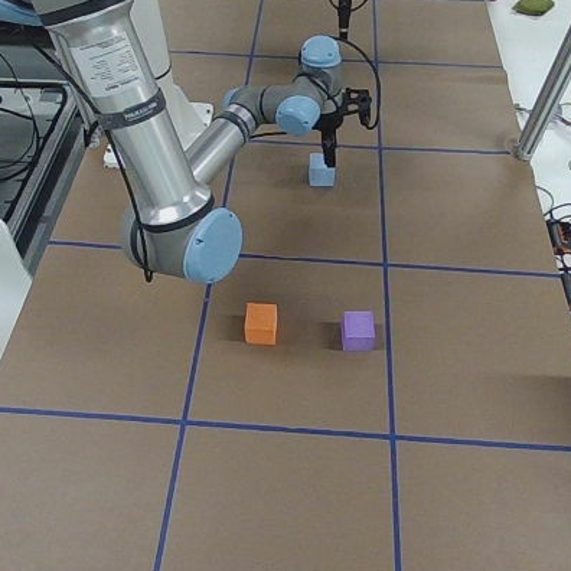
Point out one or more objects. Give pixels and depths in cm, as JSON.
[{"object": "green bean bag", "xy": [531, 2], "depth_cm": 203.8}]
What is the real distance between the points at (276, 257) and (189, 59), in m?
0.835
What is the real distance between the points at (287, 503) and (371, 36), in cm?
149.1
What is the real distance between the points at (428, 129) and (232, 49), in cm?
68.9
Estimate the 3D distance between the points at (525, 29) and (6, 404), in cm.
207.3
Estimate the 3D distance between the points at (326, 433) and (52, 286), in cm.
68.6
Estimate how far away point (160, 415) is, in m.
1.027
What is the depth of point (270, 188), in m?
1.377
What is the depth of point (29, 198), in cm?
231.8
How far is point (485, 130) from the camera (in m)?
1.502
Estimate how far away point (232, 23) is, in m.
1.809
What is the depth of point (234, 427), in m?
1.014
